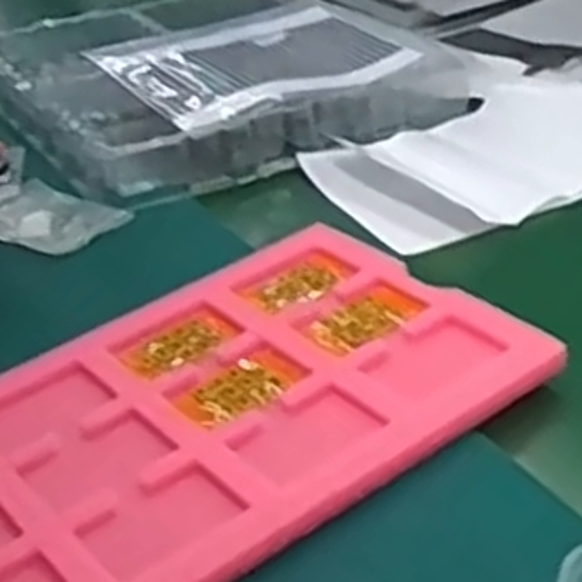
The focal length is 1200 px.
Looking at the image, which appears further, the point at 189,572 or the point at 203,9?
the point at 203,9

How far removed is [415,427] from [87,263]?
501mm

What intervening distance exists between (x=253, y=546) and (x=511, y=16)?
1.130m

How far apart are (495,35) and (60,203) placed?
65.7 centimetres

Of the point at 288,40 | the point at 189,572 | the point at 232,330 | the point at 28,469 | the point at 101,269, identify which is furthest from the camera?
the point at 288,40

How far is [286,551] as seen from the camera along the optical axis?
760mm

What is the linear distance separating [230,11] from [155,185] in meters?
0.537

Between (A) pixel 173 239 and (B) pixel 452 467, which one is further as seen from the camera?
(A) pixel 173 239

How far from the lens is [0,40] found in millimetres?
1767

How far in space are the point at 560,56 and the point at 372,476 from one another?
852 millimetres

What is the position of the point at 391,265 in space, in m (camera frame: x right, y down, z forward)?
(0.085, -0.022, 1.012)

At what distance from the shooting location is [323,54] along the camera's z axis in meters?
1.523

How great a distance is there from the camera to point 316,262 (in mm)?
1038

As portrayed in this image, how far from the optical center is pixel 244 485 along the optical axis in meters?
0.793

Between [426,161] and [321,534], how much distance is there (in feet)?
2.073

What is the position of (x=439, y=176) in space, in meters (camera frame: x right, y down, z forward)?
(0.162, -0.124, 1.290)

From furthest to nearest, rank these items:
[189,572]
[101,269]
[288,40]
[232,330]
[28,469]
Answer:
[288,40], [101,269], [232,330], [28,469], [189,572]

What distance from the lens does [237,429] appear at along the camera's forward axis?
84.7 centimetres

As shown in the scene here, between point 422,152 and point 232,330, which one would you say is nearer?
point 232,330

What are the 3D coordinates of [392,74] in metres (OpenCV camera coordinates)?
(0.118, -0.250, 1.368)

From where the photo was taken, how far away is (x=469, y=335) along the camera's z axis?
35.45 inches

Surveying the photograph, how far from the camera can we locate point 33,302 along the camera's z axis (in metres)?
1.155

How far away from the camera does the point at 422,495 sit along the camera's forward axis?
2.574 feet
